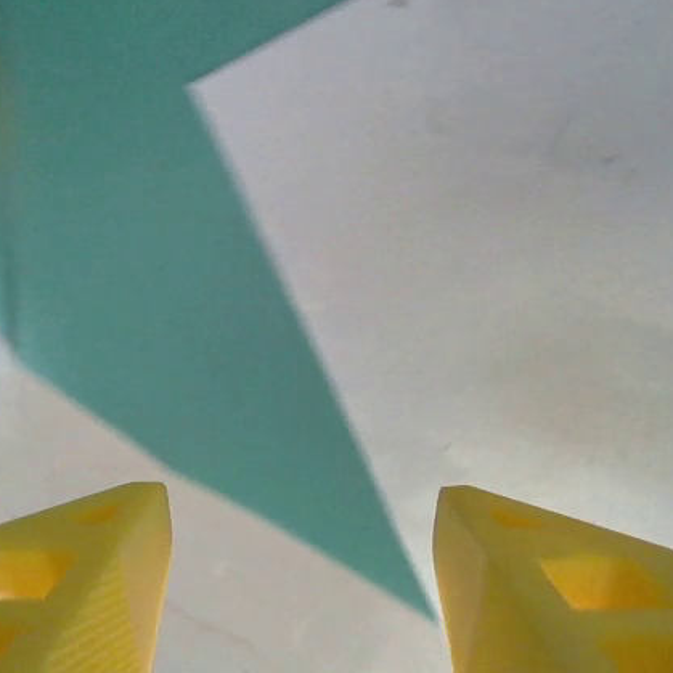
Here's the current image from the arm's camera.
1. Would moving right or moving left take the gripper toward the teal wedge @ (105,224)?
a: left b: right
a: left
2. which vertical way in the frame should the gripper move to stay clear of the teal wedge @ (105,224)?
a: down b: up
a: down
